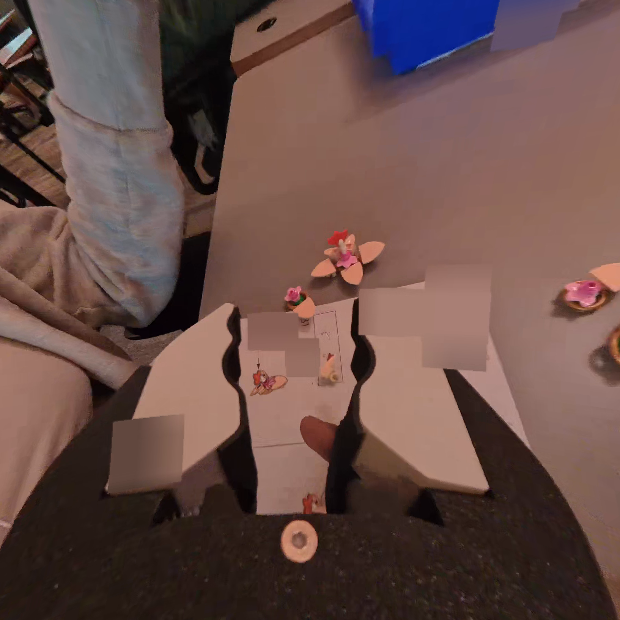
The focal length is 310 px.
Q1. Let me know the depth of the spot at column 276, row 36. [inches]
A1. About 18.9 in

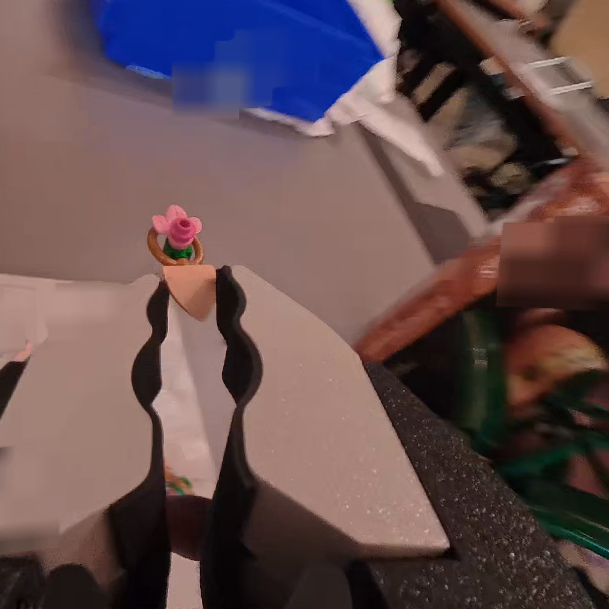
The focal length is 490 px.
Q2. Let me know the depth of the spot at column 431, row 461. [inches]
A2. About 3.1 in

